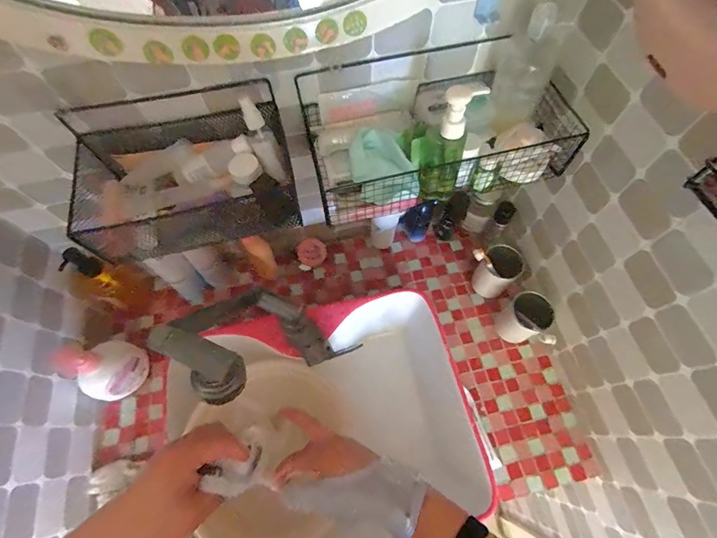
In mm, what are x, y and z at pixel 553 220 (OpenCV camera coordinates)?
(334, -83, 598)

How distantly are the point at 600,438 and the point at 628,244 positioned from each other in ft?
1.20

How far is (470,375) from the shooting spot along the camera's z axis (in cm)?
68.7

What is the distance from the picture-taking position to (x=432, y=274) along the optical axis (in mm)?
770

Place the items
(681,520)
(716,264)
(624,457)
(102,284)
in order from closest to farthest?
(716,264) → (681,520) → (624,457) → (102,284)

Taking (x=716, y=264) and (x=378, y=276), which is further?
(x=378, y=276)

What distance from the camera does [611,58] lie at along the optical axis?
16.55 inches

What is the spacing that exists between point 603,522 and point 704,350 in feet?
1.47

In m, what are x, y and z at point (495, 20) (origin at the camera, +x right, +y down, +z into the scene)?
(0.168, -0.305, 0.428)

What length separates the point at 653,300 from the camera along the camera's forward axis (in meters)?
0.45

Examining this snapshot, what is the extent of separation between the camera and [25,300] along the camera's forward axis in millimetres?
543

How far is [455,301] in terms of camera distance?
751 mm

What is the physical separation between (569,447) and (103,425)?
2.840 ft

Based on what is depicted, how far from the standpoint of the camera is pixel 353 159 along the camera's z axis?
1.621 ft

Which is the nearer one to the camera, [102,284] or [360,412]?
[360,412]

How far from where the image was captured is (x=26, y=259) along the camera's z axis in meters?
0.55

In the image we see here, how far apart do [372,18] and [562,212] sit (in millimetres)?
409

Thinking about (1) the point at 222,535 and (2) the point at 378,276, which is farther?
(2) the point at 378,276

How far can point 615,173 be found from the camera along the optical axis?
1.513ft

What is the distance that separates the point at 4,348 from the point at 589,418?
0.95 meters

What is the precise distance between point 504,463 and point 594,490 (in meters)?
0.20

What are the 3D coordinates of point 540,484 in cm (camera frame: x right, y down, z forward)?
(31.7, 37.5, 60.5)

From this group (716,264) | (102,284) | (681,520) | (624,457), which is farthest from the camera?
(102,284)
